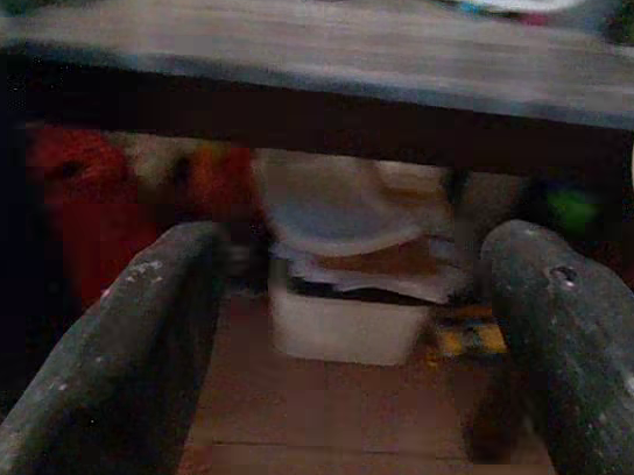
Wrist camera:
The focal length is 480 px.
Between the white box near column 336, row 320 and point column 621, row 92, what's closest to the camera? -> point column 621, row 92
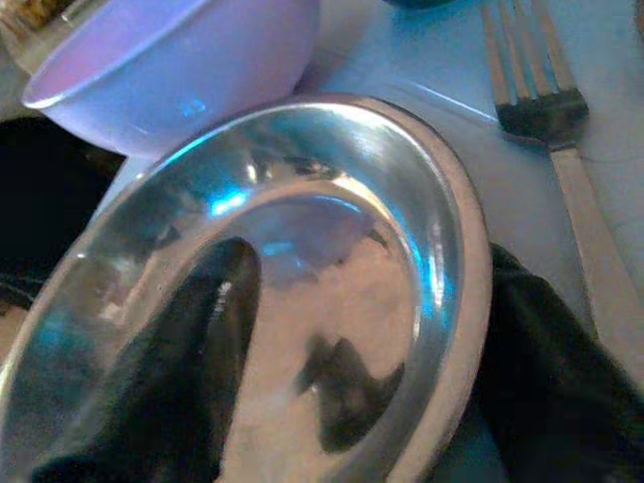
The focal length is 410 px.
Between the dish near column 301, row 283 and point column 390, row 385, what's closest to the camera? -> point column 390, row 385
